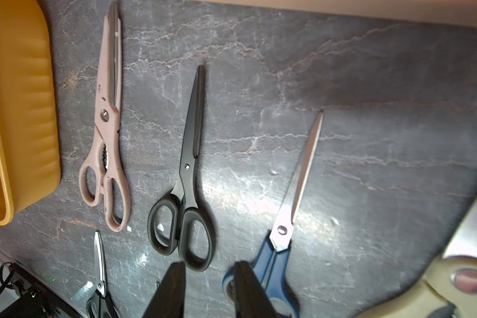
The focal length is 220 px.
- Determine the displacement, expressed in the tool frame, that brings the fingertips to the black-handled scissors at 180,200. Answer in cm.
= left 2.5 / down 4.1 / forward 10.0
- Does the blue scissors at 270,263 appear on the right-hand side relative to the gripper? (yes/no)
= Yes.
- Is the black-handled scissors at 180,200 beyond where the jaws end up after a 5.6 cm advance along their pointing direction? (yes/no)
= Yes.
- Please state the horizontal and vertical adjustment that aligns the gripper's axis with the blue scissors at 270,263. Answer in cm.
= right 5.1 / down 6.8
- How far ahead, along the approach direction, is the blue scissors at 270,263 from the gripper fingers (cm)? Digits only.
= 5.9
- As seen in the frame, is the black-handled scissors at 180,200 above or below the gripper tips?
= Above.
